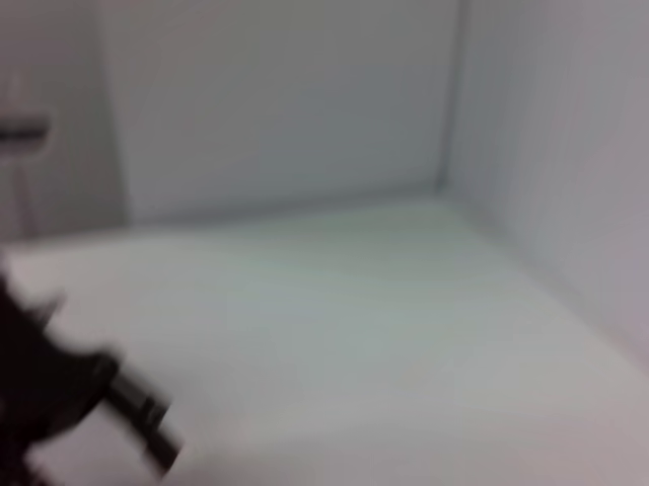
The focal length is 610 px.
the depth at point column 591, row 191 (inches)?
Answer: 20.5 inches
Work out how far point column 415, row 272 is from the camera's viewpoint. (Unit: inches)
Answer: 25.3 inches
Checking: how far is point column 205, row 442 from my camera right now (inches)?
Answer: 17.2 inches
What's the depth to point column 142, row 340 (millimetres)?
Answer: 544 millimetres
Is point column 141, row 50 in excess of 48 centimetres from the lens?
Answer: yes
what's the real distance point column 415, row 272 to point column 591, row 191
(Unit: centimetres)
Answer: 19.4 centimetres
